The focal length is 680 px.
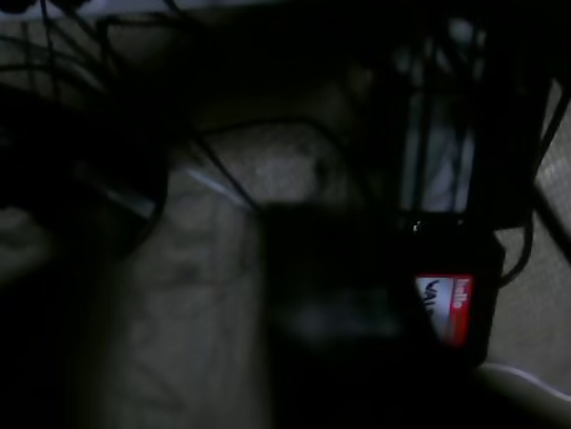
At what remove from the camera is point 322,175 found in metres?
0.642

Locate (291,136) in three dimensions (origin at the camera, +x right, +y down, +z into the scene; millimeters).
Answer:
(4, -69, 625)

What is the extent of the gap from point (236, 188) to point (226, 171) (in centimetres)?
1.9

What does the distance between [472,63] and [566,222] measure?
256mm

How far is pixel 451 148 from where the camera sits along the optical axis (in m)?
0.566

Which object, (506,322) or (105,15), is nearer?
(105,15)

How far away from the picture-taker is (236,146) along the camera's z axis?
625mm

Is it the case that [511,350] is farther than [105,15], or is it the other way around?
[511,350]

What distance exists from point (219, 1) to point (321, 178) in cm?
19.2

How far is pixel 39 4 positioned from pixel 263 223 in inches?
11.15

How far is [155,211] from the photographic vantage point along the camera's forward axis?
616 millimetres

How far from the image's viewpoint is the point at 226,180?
0.635 metres

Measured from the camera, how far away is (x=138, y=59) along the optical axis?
586mm

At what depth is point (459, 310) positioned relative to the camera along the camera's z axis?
24.01 inches

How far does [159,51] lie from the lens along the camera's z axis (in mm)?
586

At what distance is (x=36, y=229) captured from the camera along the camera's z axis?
62.4cm

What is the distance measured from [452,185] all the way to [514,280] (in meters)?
0.217

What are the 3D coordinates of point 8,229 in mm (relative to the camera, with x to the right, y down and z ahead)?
(-265, 14, 623)

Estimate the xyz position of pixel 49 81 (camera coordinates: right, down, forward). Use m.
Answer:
(-0.209, -0.117, 0.586)

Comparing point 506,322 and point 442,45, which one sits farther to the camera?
point 506,322

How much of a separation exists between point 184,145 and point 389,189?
18.6 centimetres
